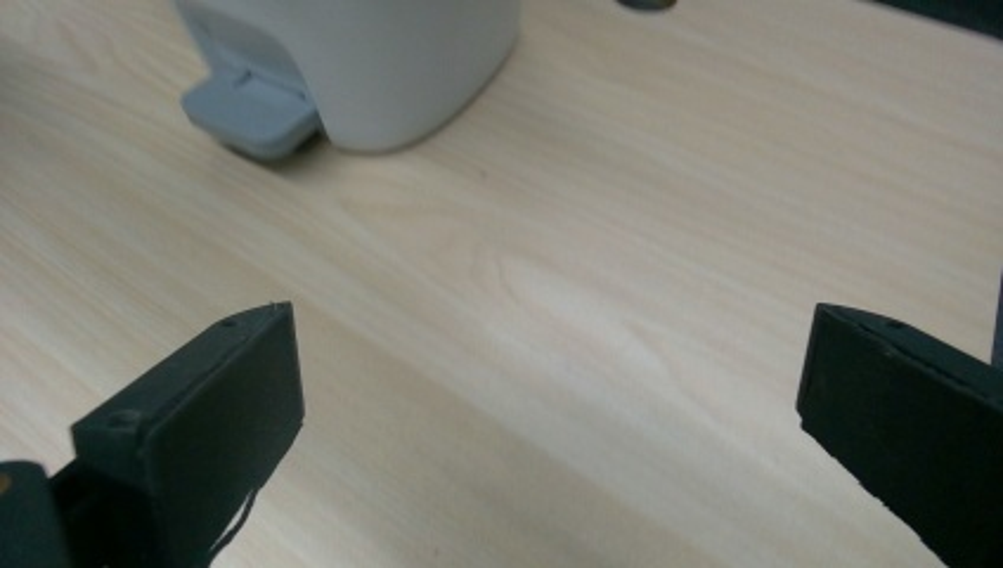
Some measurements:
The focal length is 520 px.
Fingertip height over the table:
11 cm
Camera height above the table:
21 cm
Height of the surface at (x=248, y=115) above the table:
3 cm
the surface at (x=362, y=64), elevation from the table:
6 cm
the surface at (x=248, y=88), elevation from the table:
3 cm
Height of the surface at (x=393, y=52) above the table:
6 cm
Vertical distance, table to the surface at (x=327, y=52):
7 cm
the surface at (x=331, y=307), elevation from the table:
0 cm
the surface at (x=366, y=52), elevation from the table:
6 cm
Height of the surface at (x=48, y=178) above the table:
0 cm
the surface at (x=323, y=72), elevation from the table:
6 cm
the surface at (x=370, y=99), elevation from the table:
4 cm
